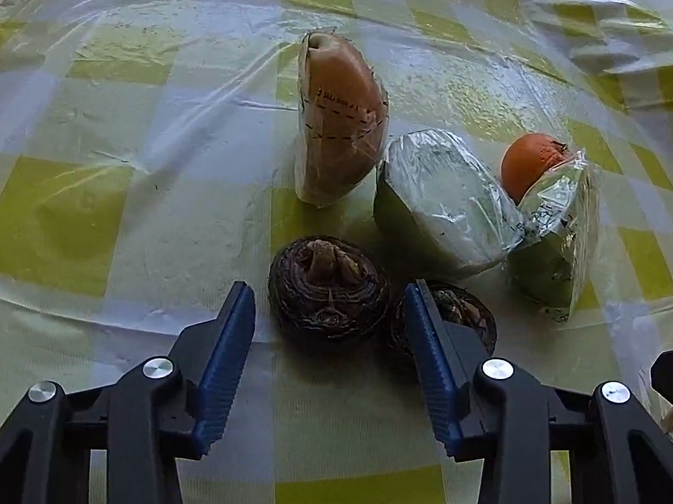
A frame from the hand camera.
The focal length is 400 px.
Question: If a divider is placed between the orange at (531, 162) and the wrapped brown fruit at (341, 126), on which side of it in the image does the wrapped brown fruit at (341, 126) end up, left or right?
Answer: left

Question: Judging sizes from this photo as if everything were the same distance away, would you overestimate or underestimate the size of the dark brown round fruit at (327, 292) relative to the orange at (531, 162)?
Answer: overestimate

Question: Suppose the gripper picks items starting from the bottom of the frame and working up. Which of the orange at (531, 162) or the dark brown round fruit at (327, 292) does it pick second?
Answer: the orange

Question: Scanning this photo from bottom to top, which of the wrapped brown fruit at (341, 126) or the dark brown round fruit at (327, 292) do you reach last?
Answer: the wrapped brown fruit

